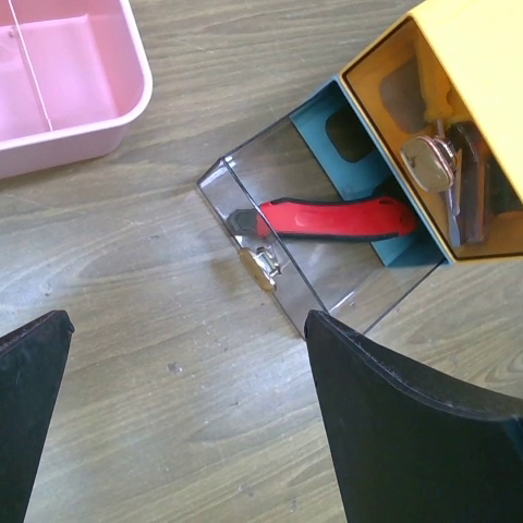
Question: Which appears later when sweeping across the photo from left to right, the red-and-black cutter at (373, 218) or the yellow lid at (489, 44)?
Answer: the yellow lid

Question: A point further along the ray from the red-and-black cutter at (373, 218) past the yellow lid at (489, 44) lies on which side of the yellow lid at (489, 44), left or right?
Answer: right

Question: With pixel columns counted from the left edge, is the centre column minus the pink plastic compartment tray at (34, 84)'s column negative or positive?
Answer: positive

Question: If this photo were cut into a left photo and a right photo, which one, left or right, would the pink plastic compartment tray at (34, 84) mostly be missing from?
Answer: right

